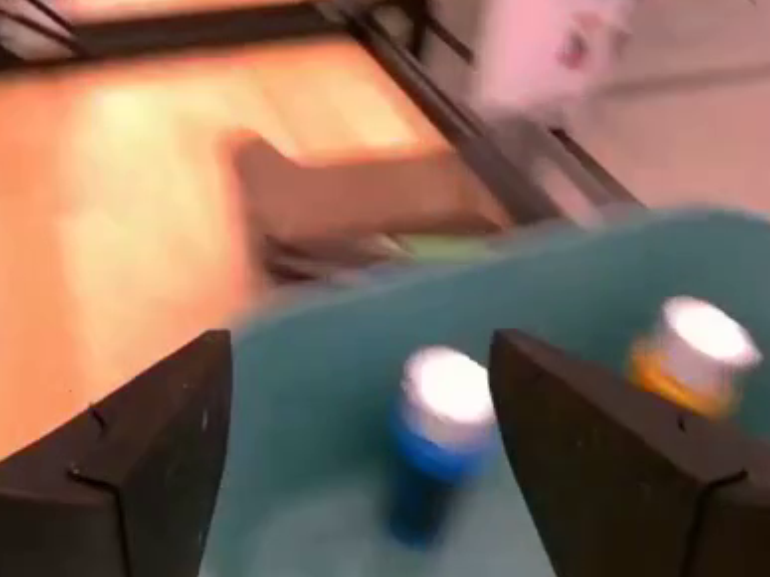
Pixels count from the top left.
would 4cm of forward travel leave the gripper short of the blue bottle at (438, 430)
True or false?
True
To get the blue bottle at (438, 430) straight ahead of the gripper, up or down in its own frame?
Down
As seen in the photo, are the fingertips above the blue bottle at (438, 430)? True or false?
True
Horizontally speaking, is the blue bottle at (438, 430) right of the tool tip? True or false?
True
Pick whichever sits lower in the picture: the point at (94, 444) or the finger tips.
The point at (94, 444)
